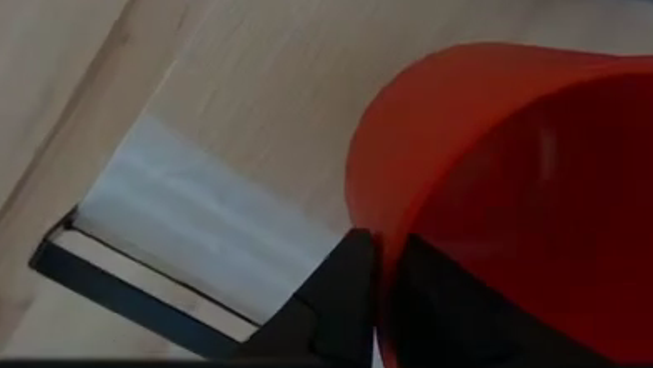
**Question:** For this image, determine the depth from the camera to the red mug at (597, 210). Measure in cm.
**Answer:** about 14.8 centimetres

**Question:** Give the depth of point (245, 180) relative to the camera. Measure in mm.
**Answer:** about 205 millimetres

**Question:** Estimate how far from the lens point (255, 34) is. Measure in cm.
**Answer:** about 19.1 centimetres

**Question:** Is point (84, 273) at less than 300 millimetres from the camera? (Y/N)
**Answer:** Y

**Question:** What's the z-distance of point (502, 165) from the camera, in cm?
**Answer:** about 15.8 centimetres

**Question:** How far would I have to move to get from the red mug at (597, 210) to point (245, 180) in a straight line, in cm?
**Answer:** about 12.0 centimetres

